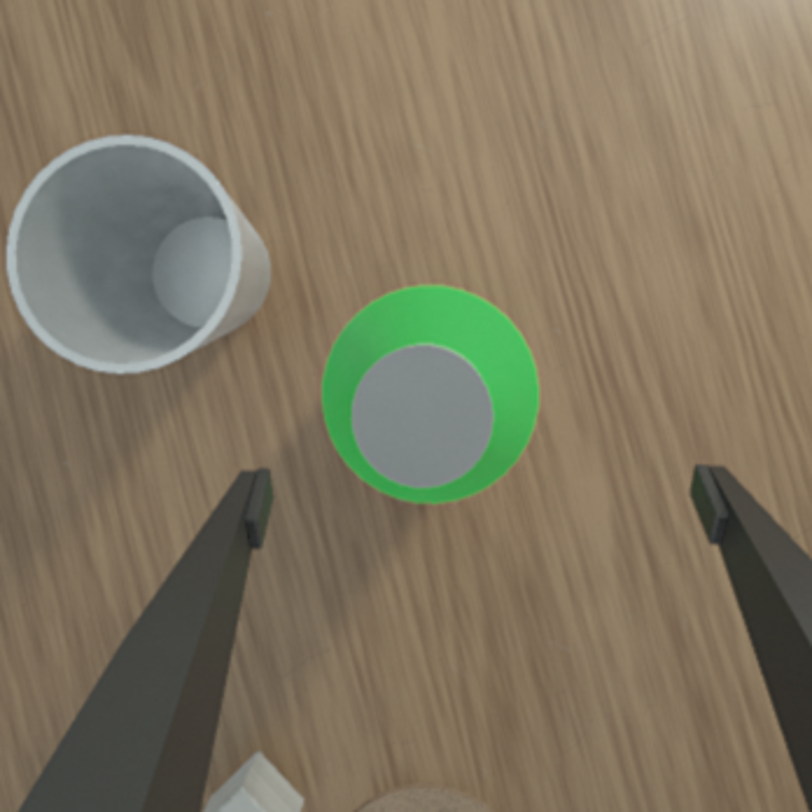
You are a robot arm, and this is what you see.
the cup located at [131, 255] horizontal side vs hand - left
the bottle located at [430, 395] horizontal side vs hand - left
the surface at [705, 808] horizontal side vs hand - right
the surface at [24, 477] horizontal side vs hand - left
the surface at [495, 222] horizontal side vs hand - right
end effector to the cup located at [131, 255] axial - 0.179 metres
